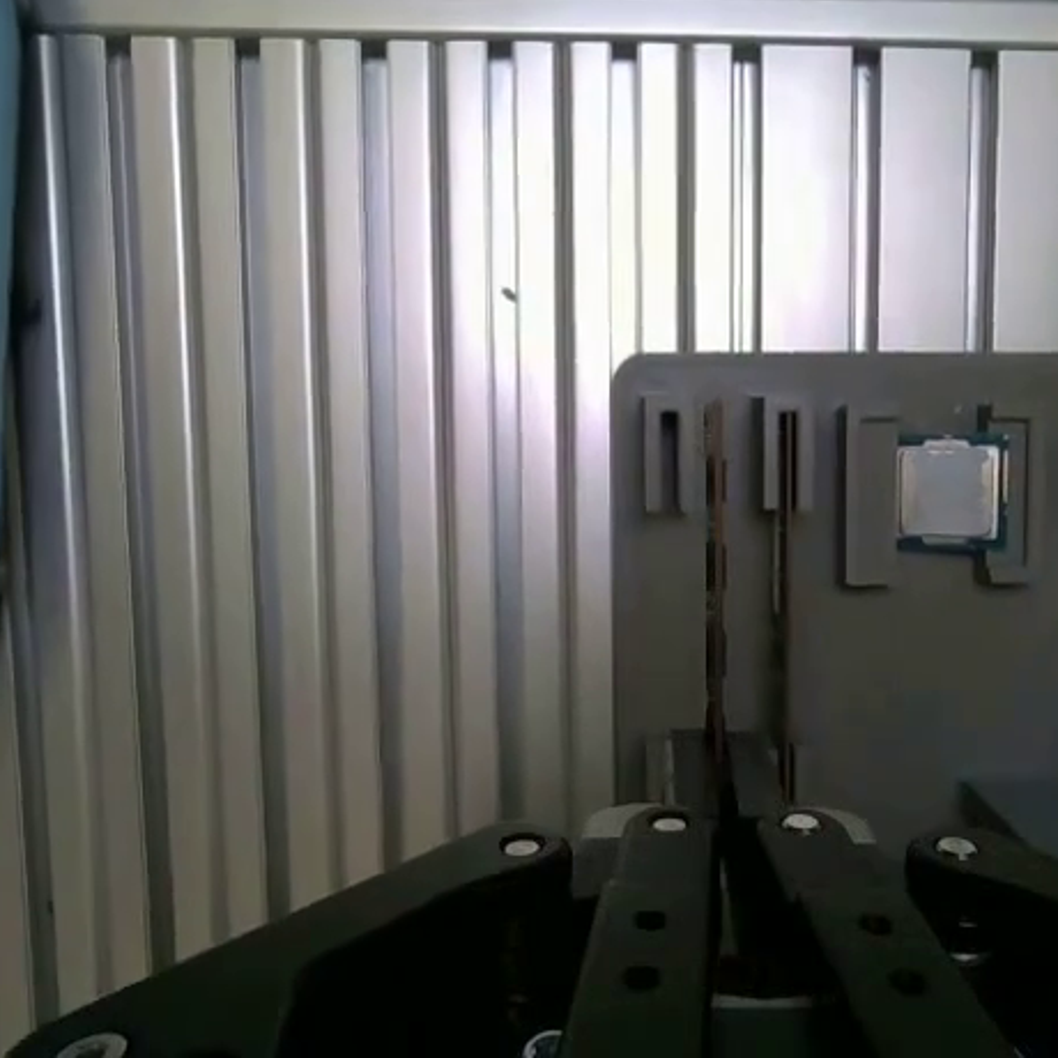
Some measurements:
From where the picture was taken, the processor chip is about 0.288 metres away.
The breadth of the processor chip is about 0.034 metres.
